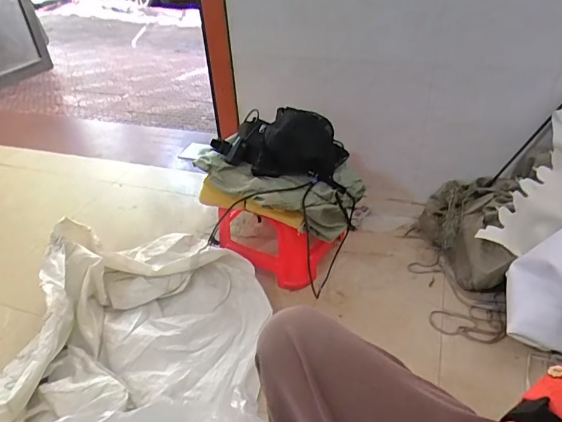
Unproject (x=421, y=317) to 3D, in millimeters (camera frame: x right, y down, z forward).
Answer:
(355, 269, 1058)

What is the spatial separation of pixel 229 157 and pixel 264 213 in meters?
0.176

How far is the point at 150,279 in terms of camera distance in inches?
42.98

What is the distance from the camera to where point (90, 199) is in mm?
1524

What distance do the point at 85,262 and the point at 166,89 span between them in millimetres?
1616

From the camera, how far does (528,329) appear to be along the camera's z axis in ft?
2.915

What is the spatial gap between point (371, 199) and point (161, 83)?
1.616m

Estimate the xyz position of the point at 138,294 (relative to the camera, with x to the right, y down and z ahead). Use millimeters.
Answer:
(-365, 214, 1070)

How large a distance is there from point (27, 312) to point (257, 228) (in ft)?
2.183

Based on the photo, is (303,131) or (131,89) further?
(131,89)

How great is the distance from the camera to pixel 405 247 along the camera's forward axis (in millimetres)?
1297

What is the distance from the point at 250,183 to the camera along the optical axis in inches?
38.09

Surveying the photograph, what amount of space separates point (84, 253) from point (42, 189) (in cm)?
67.8

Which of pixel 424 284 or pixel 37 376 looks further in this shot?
pixel 424 284

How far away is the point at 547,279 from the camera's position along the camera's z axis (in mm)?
957

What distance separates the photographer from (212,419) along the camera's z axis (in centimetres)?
53.1

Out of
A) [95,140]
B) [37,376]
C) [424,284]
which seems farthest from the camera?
[95,140]

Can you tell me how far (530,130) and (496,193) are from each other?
45.2 cm

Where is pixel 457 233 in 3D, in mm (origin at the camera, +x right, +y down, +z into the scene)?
(502, 64, 1192)

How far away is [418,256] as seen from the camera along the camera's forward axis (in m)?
1.263

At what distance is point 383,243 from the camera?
1.309 metres

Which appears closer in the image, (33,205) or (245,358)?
(245,358)

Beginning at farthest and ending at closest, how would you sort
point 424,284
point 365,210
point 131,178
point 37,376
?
point 131,178
point 365,210
point 424,284
point 37,376
